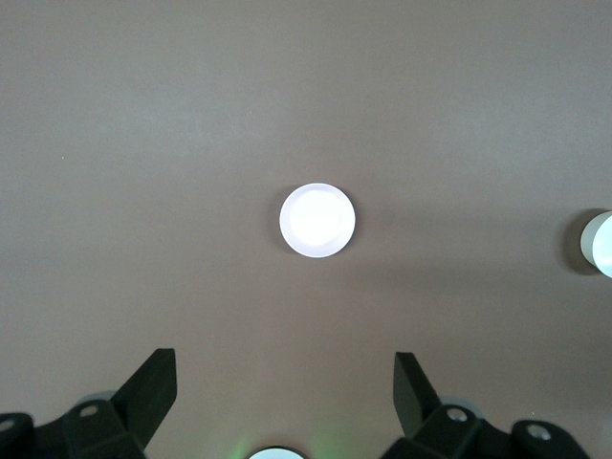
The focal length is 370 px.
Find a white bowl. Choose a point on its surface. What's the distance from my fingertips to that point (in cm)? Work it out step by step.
Where the fingertips would meet: pixel (285, 373), depth ≈ 16.4 cm
White bowl: pixel (317, 212), depth ≈ 63.1 cm
Forward = object depth − fingertip depth = 63.1 − 16.4 = 46.7 cm
Right of the fingertips ≈ 2.6 cm
Down from the fingertips ≈ -9.8 cm
Distance = √(forward² + right² + down²) = √(46.7² + 2.6² + (-9.8)²) = 47.8 cm
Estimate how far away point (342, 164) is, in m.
0.616
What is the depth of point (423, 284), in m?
0.650
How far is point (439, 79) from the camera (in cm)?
58.9
